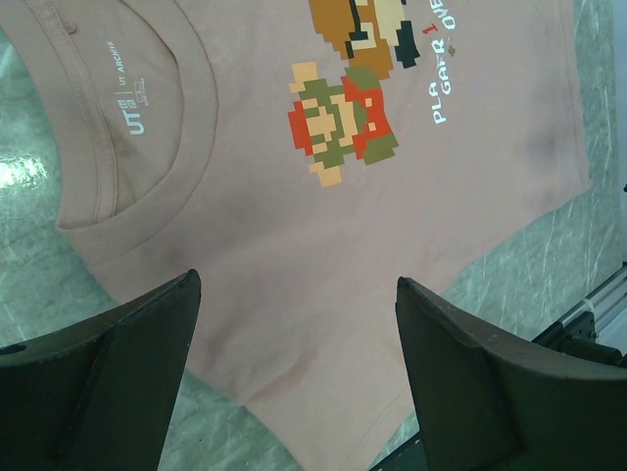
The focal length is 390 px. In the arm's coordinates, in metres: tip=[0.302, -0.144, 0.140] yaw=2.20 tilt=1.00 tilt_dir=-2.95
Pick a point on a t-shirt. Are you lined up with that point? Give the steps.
T-shirt: at (310, 152)
Spot straight below the gripper: (197, 261)
Gap right in the picture ≈ 0.086 m
Gap up in the picture ≈ 0.082 m
Picture right, in the arm's axes = (cos(yaw), sin(yaw)) = (cos(2.20), sin(2.20)) = (-0.589, 0.808)
Picture up, in the arm's axes = (-sin(yaw), cos(yaw)) = (-0.808, -0.589)
Move = gap right · picture right + gap up · picture up = 0.086 · (-0.589, 0.808) + 0.082 · (-0.808, -0.589) = (-0.117, 0.021) m
Target = tip + move = (0.302, -0.144) + (-0.117, 0.021) = (0.185, -0.123) m
Distance to move = √((-0.117)² + 0.021²) = 0.119 m
Lined up (within 0.02 m)? 0.119 ≥ 0.02, so no
